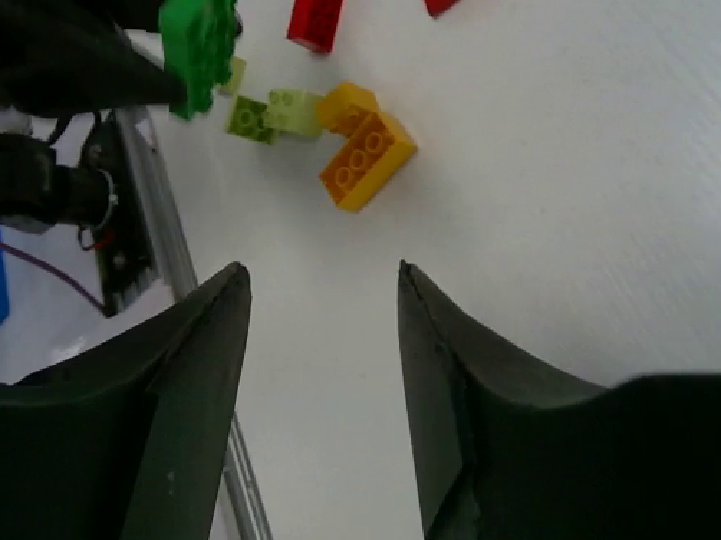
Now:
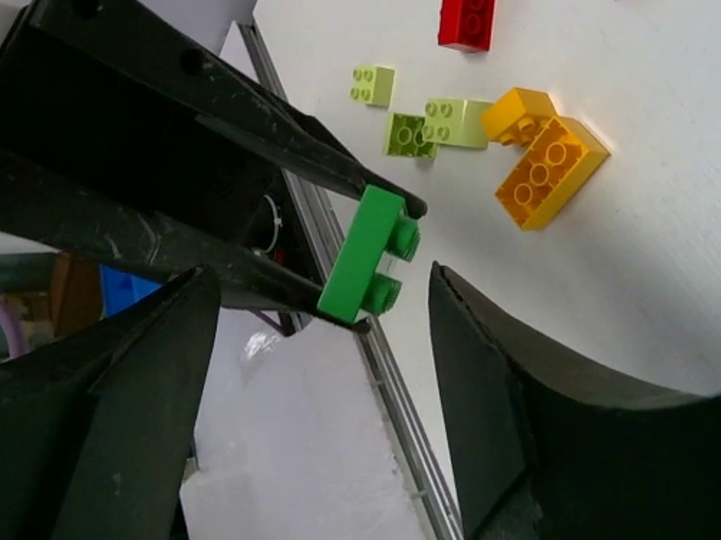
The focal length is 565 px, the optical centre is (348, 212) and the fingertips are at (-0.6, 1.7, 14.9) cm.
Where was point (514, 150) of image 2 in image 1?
[340, 137]
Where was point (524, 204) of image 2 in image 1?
[343, 186]
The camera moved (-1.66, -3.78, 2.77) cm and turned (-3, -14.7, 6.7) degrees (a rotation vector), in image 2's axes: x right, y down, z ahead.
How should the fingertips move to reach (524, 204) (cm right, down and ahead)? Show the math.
Same point in image 1: (343, 186)
Lens distortion: small
Corrected for the turn = (343, 186) rotated by (3, 14.7, -6.7) degrees = (486, 147)
Disparity in y = 147 − 204 = -57 px
Pixels from centre = 147 − 212 = -65 px
Depth = (focal length × move down − pixels from centre × move ahead) ÷ disparity = (565 × (-3.78) − (-65) × 2.77) ÷ (-57) = (-2135.7 − (-180.05)) ÷ (-57) = -1955.65 ÷ (-57) = 34.3 cm
Right of the camera = (x − centre x) × depth ÷ focal length = (524 − 348) × 34.3 ÷ 565 = 10.7 cm
Down from the camera = (y − centre y) × depth ÷ focal length = (204 − 212) × 34.3 ÷ 565 = -0.5 cm
From the fingertips = (right, down, depth) − fingertips = (10.7, -0.5, 34.3) − (-0.6, 1.7, 14.9) = (11.3, -2.2, 19.4) cm
Between the fingers? no
